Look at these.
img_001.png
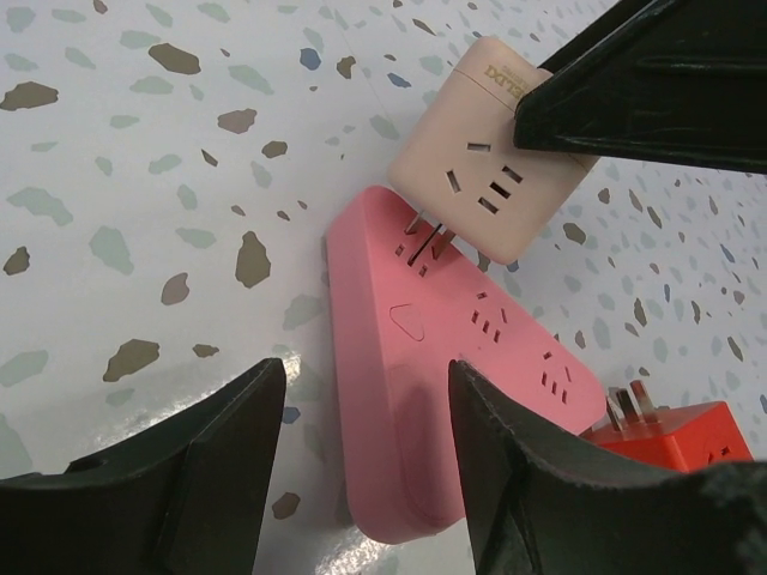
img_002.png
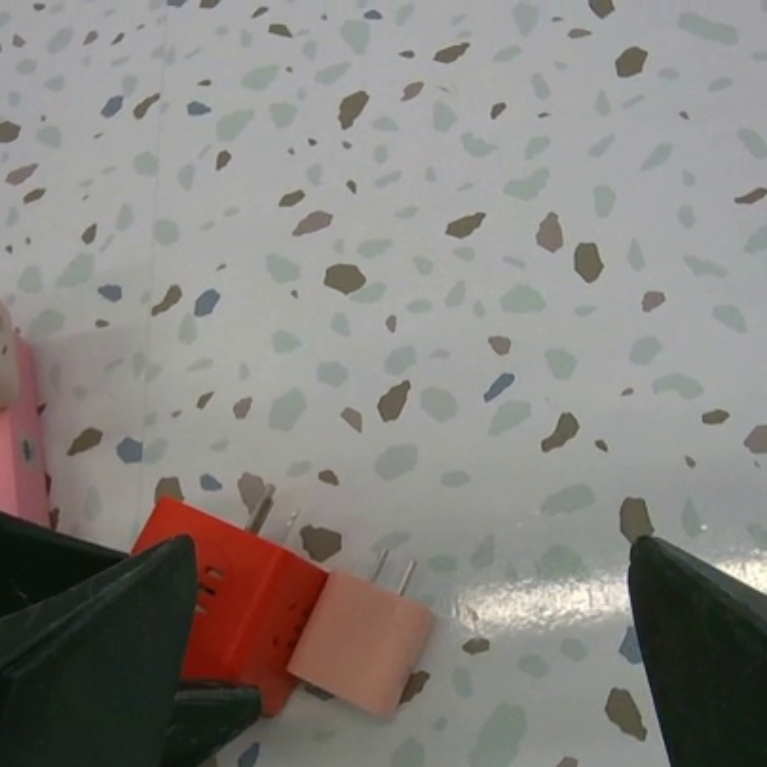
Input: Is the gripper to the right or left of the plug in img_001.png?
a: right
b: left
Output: b: left
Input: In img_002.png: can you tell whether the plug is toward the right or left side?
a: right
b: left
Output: b: left
